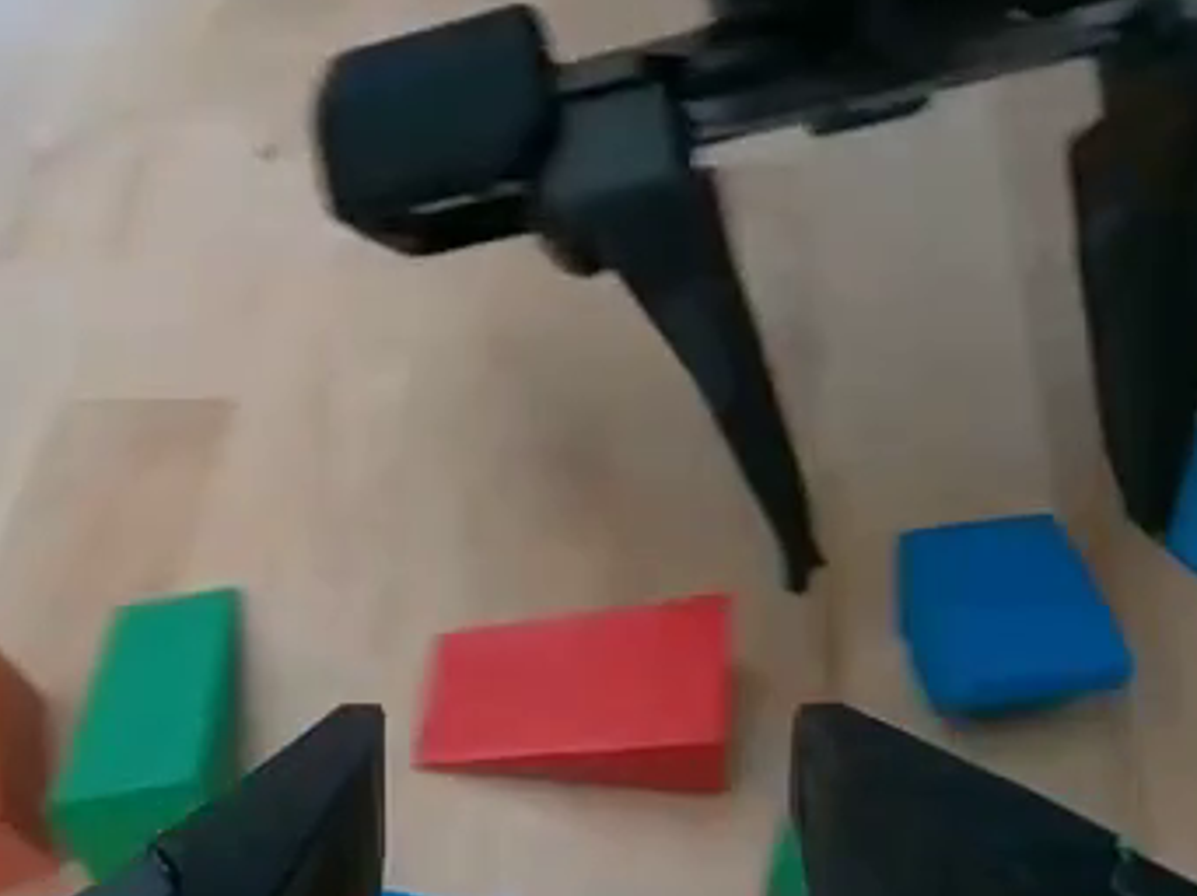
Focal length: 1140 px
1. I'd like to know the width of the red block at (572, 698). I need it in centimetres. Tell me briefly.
Probably around 3.0 centimetres.
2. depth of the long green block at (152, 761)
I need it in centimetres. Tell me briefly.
It's 20.6 centimetres away.
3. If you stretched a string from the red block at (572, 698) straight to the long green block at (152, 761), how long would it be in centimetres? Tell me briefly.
My estimate is 7.7 centimetres.
